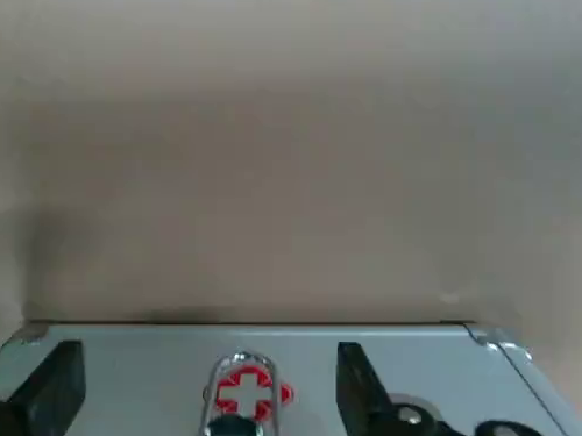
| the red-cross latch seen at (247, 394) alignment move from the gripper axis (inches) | right by 0.5, then down by 1.0 |
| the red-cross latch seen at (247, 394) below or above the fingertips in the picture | below |
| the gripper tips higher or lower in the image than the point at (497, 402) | higher |
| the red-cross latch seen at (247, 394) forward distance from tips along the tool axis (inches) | 0.5 |
